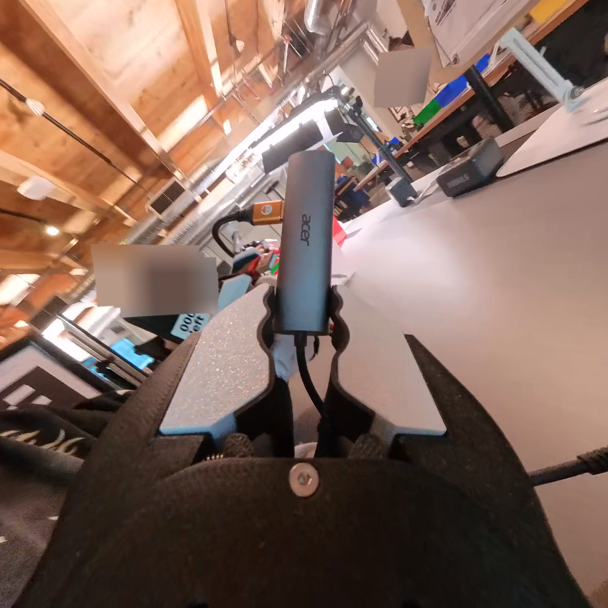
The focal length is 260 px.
When the spot at x=5, y=4 and the spot at x=357, y=14 are compared by camera distance, the farther is the spot at x=357, y=14.
Of the pair the spot at x=53, y=499 and the spot at x=520, y=164, the one farther out is the spot at x=520, y=164.
Along the camera's viewing axis, the spot at x=180, y=181 is 435 cm out.
Of the spot at x=501, y=411 and the spot at x=249, y=33, the one with the larger depth is the spot at x=249, y=33.
The distance from the spot at x=53, y=499 to the spot at x=501, y=411 is 43 cm.
